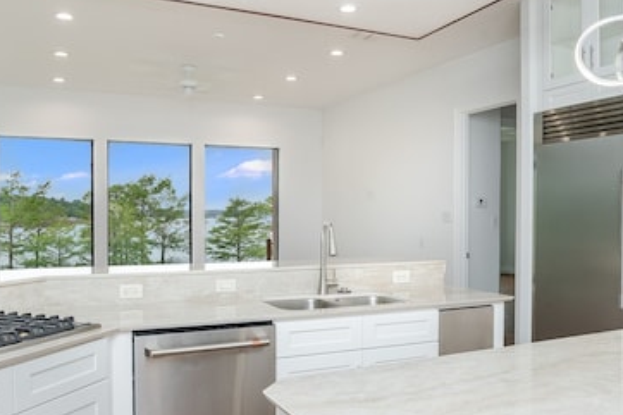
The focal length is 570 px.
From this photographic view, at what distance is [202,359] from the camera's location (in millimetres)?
2360

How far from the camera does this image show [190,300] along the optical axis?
2910 millimetres

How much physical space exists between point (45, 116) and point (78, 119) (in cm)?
34

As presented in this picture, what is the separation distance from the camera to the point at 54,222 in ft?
22.1

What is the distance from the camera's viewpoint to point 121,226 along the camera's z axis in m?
6.98

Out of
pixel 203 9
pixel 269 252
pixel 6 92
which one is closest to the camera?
pixel 203 9

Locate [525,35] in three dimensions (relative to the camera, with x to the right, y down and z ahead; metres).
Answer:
(1.36, -1.09, 3.62)

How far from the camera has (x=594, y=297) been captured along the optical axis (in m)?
3.07

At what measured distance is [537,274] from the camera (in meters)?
3.44

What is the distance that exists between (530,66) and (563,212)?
0.95m

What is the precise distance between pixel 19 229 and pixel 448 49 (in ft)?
16.8

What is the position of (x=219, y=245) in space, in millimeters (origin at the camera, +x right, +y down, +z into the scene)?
(-1200, 498, 7483)

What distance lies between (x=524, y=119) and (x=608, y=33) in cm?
68

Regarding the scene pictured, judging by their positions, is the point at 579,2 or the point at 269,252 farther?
the point at 269,252

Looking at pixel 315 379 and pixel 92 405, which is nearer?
pixel 315 379

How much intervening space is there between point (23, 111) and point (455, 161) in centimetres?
478

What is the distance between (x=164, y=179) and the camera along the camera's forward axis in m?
7.20

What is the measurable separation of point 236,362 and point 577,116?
2343 mm

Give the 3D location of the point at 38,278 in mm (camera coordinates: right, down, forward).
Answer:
(-1241, 323, 2621)

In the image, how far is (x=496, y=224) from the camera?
17.6ft

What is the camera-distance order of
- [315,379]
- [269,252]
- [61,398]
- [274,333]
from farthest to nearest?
[269,252], [274,333], [61,398], [315,379]

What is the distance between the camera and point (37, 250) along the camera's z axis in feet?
21.9
